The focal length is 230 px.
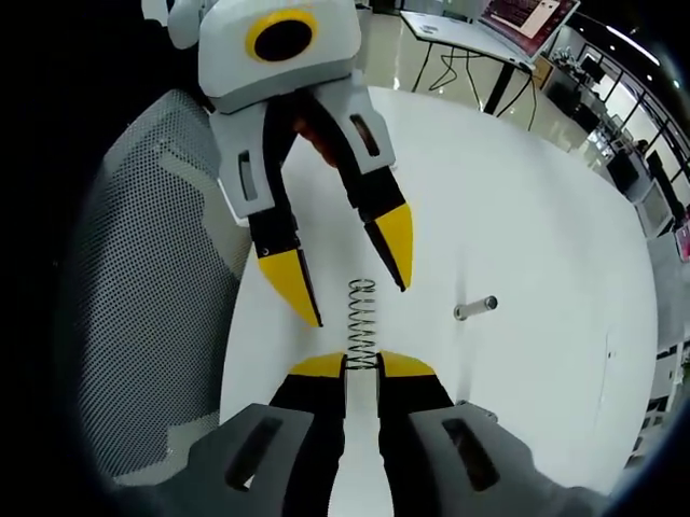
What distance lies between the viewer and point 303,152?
284 mm

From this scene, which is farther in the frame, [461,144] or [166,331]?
[461,144]

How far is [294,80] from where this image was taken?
0.260 ft

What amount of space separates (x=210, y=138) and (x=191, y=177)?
49mm

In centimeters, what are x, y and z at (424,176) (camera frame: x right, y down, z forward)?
(9.1, -10.1, 27.4)

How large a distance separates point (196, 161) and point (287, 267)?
6.86 inches

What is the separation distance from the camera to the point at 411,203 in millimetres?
257

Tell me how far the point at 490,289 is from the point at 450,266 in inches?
2.18

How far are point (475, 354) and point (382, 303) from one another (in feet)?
0.373

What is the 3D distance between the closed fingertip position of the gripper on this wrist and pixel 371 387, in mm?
81

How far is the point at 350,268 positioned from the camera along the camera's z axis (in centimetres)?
22.4

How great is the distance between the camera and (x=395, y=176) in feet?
0.891

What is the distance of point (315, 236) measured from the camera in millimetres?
236

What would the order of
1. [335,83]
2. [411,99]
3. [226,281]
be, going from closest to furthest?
[335,83] → [226,281] → [411,99]

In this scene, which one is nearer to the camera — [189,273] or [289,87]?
[289,87]

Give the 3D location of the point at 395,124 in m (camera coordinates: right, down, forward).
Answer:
(0.065, -0.205, 0.316)

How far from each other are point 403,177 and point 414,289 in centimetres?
14.2

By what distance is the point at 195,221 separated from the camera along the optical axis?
18.9 cm

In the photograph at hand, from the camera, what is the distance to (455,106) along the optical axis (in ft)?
1.176

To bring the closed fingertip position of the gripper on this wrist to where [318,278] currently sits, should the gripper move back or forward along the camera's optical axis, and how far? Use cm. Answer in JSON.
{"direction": "forward", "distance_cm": 9.3}

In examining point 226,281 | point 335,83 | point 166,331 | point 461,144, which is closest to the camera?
point 335,83

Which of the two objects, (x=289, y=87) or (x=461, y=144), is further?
(x=461, y=144)

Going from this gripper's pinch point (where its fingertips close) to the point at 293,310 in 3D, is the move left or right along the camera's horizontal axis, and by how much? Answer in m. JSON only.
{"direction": "left", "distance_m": 0.061}

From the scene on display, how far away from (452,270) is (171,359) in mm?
304

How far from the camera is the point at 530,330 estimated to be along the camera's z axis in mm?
200

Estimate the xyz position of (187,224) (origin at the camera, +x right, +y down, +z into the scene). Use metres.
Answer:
(-0.164, -0.029, 0.179)

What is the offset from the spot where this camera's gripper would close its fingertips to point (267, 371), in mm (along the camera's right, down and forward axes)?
(-85, 48, 56)
